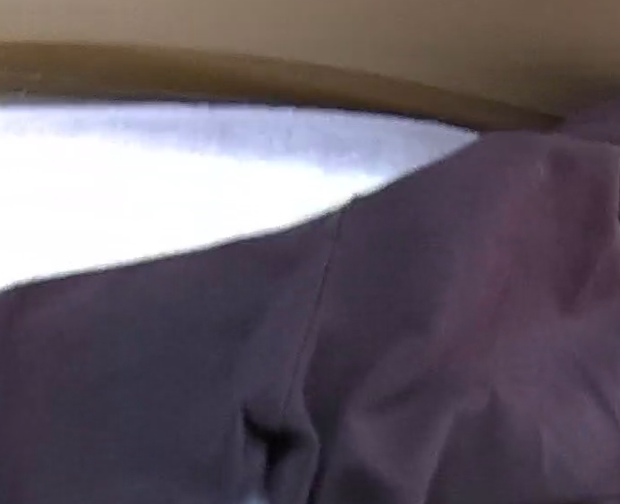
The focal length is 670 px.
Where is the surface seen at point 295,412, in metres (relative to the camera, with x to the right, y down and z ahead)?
(-0.004, 0.039, 0.160)

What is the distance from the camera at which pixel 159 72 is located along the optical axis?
227 millimetres

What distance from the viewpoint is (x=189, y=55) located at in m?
0.221

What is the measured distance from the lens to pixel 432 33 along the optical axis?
0.701 ft

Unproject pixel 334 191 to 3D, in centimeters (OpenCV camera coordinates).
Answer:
(0.8, -2.2, 23.5)

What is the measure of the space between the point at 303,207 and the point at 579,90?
0.111 m

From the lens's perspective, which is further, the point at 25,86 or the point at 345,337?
the point at 25,86

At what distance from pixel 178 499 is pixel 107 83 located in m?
0.149

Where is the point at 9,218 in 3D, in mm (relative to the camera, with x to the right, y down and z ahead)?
(-105, -15, 219)

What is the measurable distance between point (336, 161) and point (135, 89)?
0.256 ft

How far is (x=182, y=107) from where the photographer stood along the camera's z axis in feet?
0.811

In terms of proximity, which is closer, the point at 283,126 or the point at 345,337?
the point at 345,337

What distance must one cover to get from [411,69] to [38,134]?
139mm

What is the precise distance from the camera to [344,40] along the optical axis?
0.713 ft

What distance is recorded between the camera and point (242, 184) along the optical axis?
0.234m

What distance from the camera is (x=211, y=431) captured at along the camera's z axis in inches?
6.45

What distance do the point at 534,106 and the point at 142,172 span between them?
14.6cm

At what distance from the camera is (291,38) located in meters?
0.216

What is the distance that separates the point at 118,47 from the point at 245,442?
0.455 feet

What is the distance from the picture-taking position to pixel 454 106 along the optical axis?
243 millimetres
